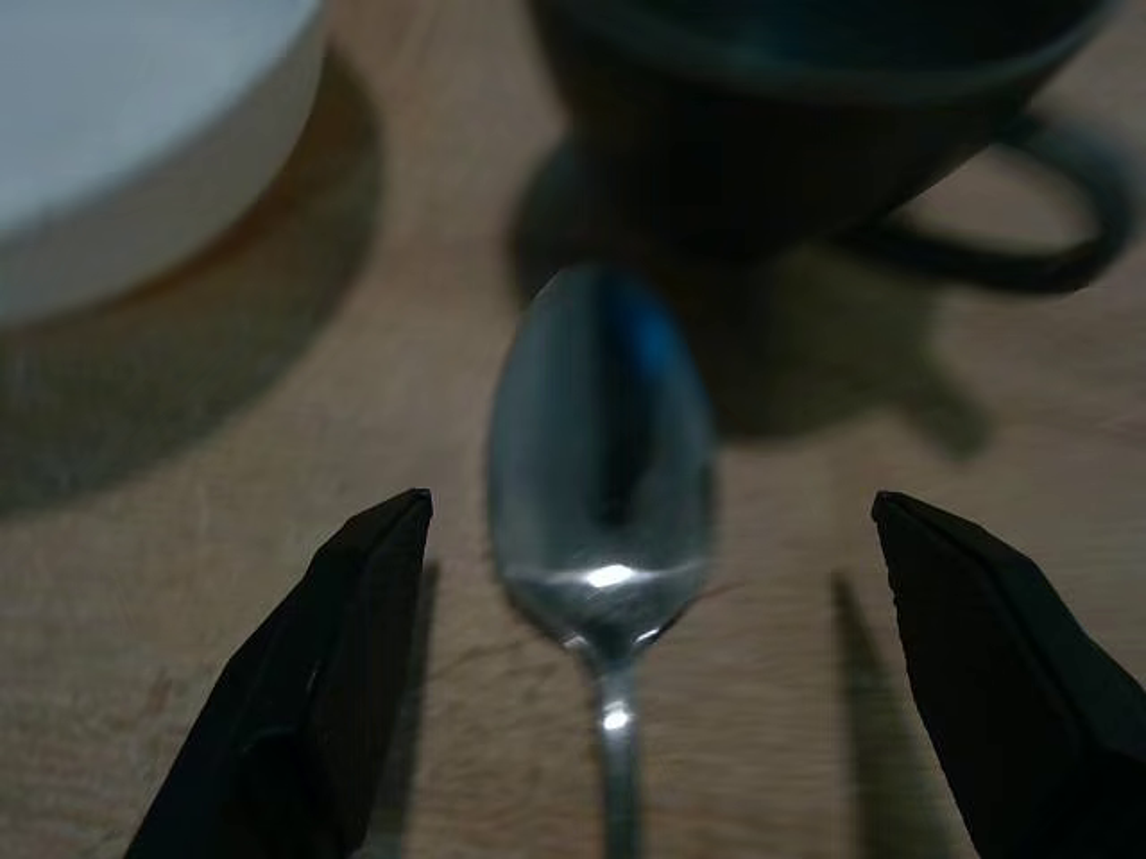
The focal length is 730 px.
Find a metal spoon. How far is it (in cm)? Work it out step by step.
Position in the image: (607, 450)
Edges: (493, 557), (707, 562)
Apparent size = √((707 - 493)² + (562 - 557)²) = 214 px
True size ≈ 3.3 cm
Depth = focal length × true size / apparent size = 730 × 3.3 / 214 = 11.3 cm
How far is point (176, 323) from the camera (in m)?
0.131
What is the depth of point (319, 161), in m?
0.152
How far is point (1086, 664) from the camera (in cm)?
6.9
